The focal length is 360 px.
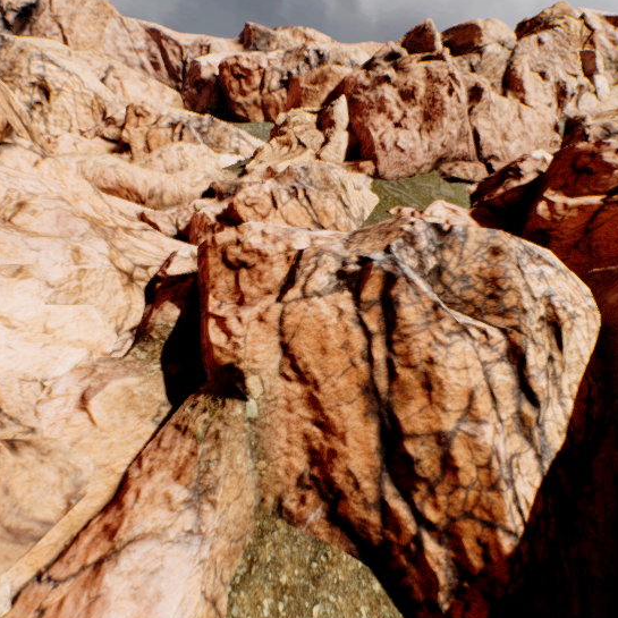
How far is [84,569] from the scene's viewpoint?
6.84 metres

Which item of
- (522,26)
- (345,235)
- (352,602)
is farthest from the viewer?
(522,26)

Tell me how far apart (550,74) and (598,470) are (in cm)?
2749

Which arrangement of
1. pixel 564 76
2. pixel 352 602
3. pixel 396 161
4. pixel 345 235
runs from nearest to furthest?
1. pixel 352 602
2. pixel 345 235
3. pixel 396 161
4. pixel 564 76

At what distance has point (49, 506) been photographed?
295 inches

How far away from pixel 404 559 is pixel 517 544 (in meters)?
2.34

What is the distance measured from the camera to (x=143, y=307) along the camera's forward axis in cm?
1272

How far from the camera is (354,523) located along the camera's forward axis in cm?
833

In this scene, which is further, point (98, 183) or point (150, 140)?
point (150, 140)

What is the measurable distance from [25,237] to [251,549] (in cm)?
1101

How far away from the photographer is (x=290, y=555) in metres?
8.13

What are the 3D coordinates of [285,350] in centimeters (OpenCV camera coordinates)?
(-61, 107, 912)

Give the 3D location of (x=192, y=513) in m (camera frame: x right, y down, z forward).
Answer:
(-2.46, 4.30, 7.45)

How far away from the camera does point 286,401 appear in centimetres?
893

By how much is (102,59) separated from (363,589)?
81046 millimetres

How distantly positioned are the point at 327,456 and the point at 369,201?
45.2ft

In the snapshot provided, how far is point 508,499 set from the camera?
299 inches

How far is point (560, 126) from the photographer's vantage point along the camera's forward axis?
2706cm

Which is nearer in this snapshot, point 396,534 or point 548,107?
point 396,534

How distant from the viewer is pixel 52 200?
41.6ft

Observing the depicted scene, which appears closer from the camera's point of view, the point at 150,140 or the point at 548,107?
the point at 548,107

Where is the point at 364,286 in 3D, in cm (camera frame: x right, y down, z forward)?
(139, -56, 916)

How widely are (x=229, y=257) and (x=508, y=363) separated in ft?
26.3
